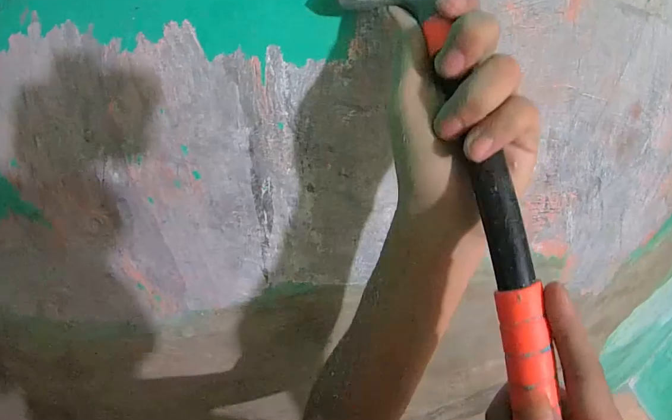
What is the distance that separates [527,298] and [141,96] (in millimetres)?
249

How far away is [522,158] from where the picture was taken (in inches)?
6.60

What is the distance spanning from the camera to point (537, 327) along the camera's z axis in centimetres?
13.8

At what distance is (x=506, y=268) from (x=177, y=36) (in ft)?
0.73

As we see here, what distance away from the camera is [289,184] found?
0.902ft

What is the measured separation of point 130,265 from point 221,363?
0.18 metres

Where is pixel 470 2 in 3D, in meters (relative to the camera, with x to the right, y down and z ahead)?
(0.067, -0.104, 0.153)

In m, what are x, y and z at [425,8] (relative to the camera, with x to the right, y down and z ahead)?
(0.046, -0.105, 0.166)

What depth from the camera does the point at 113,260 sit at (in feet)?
0.92

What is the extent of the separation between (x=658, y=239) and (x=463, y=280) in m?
0.63

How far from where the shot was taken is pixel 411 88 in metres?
0.17

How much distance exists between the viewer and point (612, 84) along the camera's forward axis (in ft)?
0.90

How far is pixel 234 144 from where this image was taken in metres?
0.24

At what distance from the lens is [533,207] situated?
35.0 cm

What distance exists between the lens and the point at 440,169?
167mm

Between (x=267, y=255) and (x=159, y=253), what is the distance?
0.10 m

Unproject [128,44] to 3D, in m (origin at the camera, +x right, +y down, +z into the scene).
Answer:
(-0.132, -0.099, 0.185)
